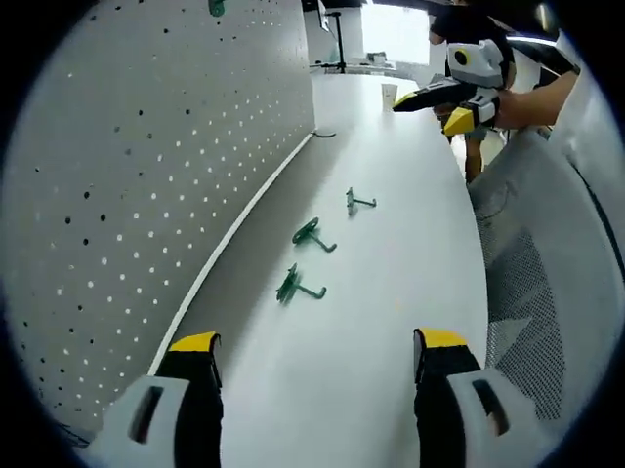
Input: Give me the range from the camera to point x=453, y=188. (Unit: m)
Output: From the viewpoint of this photo, point x=453, y=188 is 0.306 m away.
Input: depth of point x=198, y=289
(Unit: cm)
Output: Along the camera's viewing axis, point x=198, y=289 is 22.9 cm out.
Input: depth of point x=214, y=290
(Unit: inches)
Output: Point x=214, y=290 has a depth from the camera of 8.9 in.
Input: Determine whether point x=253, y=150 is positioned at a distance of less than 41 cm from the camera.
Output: Yep
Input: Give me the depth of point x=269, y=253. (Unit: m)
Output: The distance from the camera to point x=269, y=253 is 0.256 m.
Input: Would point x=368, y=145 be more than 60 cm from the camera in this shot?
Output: Nope
